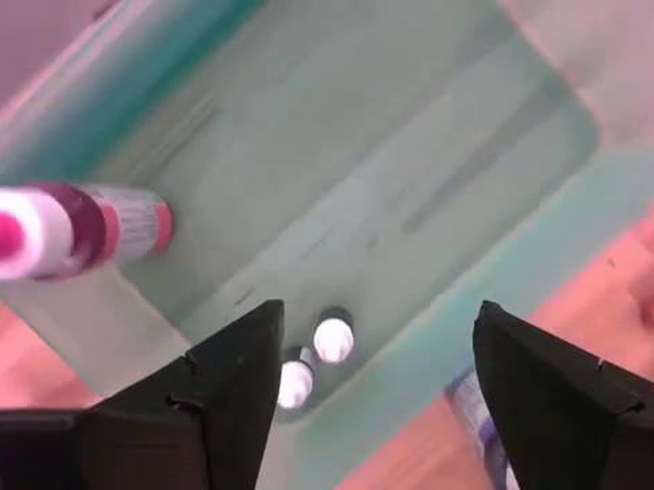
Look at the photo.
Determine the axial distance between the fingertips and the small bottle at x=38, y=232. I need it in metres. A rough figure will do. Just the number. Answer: 0.03
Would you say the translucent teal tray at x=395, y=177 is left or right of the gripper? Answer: right
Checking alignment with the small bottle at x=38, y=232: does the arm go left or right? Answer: left
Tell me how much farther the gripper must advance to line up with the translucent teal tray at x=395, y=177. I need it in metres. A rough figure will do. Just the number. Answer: 0.13
